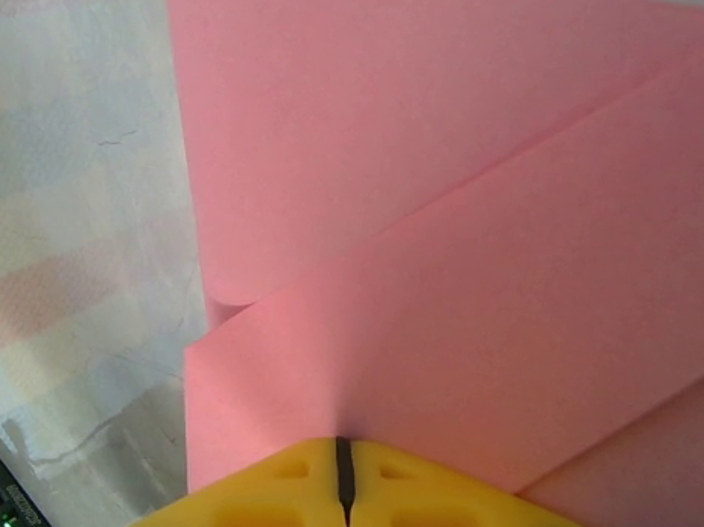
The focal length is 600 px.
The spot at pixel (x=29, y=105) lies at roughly thirteen centimetres from the camera.
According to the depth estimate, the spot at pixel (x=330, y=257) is eight centimetres from the camera.
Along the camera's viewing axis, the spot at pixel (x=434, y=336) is seven centimetres out.
